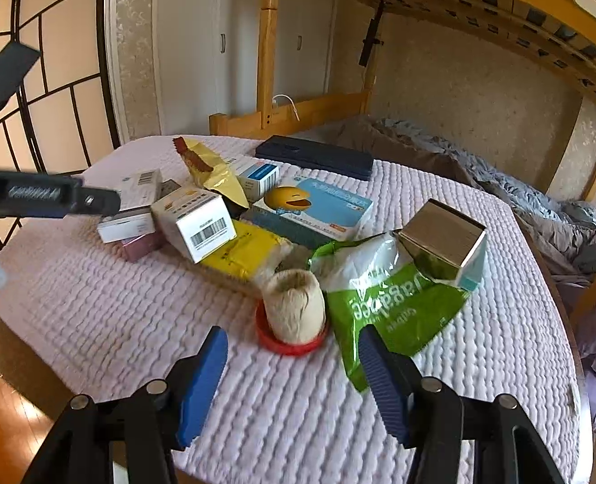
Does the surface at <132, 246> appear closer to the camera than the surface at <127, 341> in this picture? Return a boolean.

false

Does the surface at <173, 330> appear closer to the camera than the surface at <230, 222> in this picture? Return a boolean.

true

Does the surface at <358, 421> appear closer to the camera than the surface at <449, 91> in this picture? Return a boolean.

true

